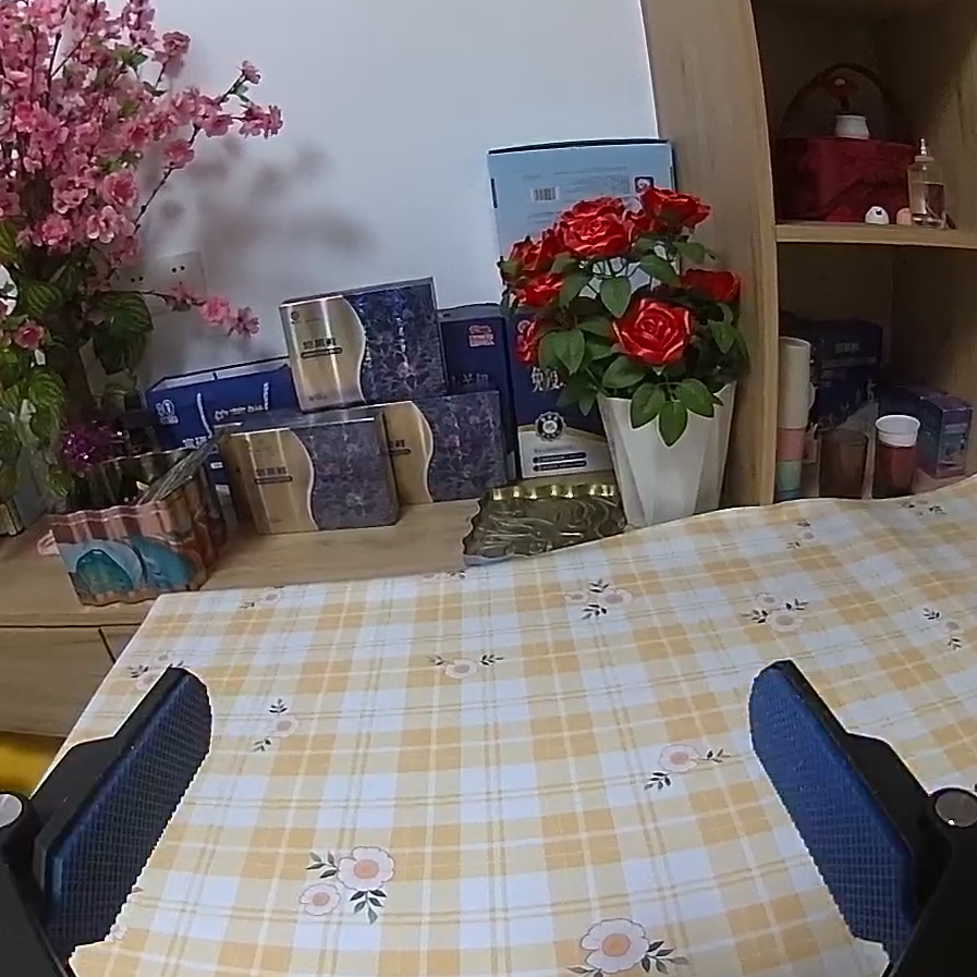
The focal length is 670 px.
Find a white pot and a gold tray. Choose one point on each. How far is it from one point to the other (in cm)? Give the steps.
White pot: pixel (663, 483), depth ≈ 78.9 cm
Gold tray: pixel (536, 516), depth ≈ 92.1 cm
Gap across the image ≈ 15.1 cm
Depth gap = 92.1 − 78.9 = 13.2 cm
Distance = √(gap across the image² + depth gap²) = √(15.1² + 13.2²) = 20.1 cm
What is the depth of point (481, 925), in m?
0.346
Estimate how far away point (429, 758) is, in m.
0.490
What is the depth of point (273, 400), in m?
1.006
